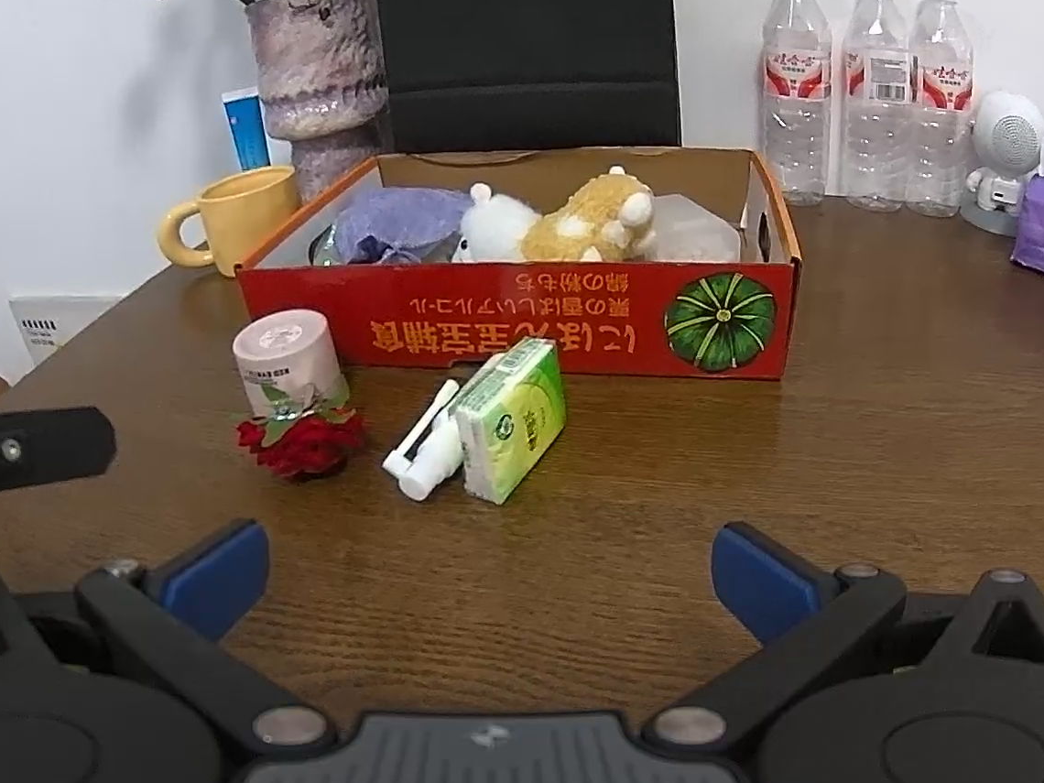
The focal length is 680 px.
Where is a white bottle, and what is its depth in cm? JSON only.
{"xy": [795, 32], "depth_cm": 51.0}
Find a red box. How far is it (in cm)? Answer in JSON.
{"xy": [617, 318], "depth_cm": 35.9}
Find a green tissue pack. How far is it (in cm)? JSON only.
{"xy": [510, 408], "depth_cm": 29.5}
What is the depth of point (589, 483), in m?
0.31
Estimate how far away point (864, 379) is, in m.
0.35
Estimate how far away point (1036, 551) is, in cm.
22.3
